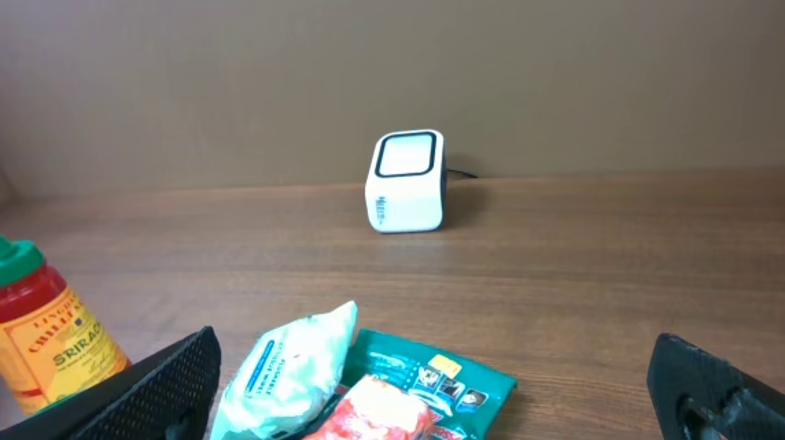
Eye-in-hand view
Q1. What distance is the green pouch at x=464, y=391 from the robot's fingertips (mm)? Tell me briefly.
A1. About 218 millimeters.

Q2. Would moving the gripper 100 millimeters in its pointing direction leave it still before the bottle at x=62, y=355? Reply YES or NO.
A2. YES

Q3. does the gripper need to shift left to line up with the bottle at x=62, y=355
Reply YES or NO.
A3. YES

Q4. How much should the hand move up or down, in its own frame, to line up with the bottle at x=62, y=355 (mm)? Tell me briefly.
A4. The bottle at x=62, y=355 is 132 millimeters down.

